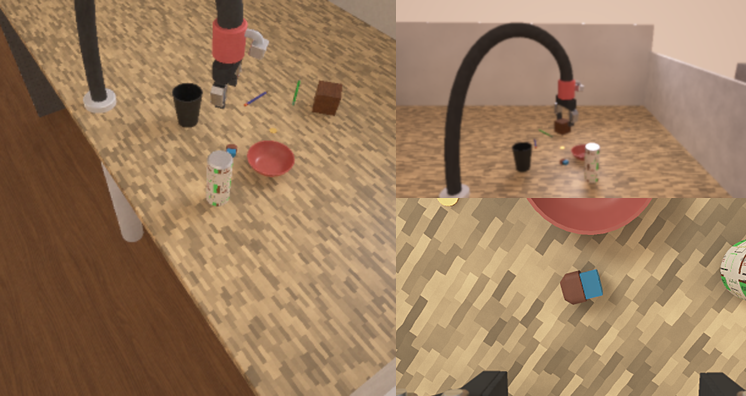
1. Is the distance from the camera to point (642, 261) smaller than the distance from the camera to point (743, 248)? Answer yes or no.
no
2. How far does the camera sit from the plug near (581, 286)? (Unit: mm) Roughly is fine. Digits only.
292
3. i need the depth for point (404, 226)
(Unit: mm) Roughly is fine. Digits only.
327
